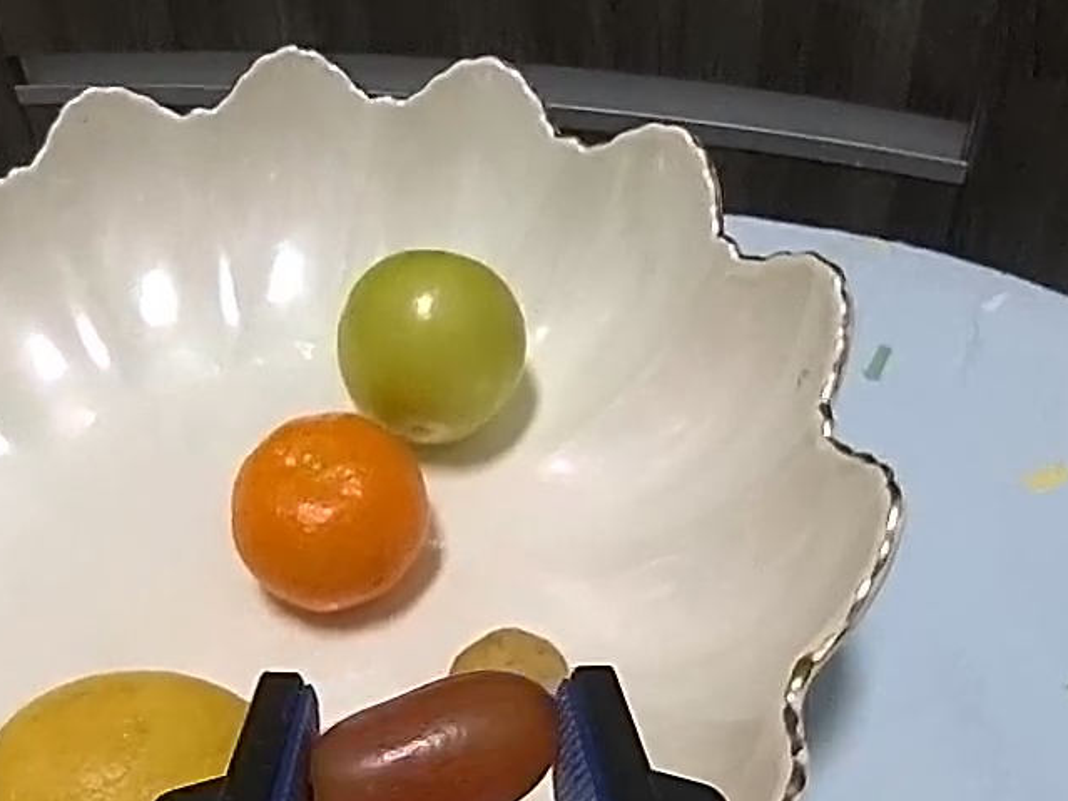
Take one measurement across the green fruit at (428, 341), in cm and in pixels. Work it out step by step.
Real span ≈ 4.6 cm
Edge pixels: (350, 295), (510, 391)
Span in pixels = √((510 - 350)² + (391 - 295)²) = 187 px
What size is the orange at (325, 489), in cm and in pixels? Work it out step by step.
Real span ≈ 4.4 cm
Edge pixels: (313, 415), (345, 609)
Span in pixels = √((345 - 313)² + (609 - 415)²) = 197 px
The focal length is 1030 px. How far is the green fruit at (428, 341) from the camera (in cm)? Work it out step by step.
Distance from the camera = focal length · real span / span in pixels = 1030 · 4.6 / 187 = 25.3 cm
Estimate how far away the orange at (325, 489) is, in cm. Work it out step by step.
Distance from the camera = focal length · real span / span in pixels = 1030 · 4.4 / 197 = 23.0 cm
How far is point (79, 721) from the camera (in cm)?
16.9
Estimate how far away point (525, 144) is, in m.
0.278
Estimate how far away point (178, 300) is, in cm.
30.5
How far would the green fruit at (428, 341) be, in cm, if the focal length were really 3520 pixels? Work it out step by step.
Distance from the camera = focal length · real span / span in pixels = 3520 · 4.6 / 187 = 86.6 cm
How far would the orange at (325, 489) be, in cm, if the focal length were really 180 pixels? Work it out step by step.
Distance from the camera = focal length · real span / span in pixels = 180 · 4.4 / 197 = 4.0 cm
